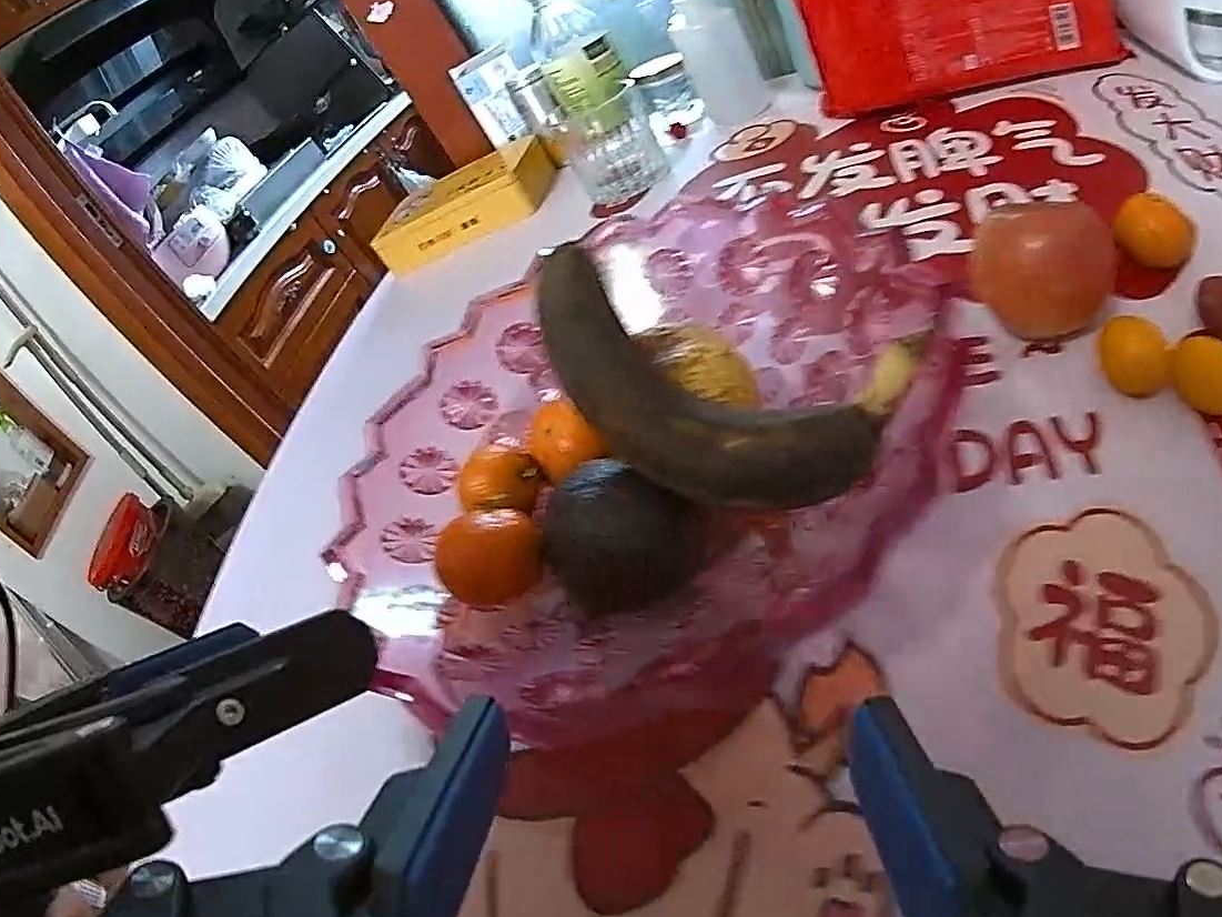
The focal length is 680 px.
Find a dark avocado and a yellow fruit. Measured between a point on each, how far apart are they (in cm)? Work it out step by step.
Dark avocado: pixel (623, 541), depth ≈ 23.5 cm
Yellow fruit: pixel (1134, 350), depth ≈ 22.0 cm
Difference across the image ≈ 21.5 cm
Depth difference = 23.5 - 22.0 = 1.5 cm
Distance = √(difference across the image² + depth difference²) = √(21.5² + 1.5²) = 21.6 cm
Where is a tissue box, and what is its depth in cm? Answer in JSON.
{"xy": [487, 194], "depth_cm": 55.8}
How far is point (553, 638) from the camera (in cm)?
25.7
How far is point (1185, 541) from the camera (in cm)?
19.8
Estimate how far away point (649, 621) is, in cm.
24.7
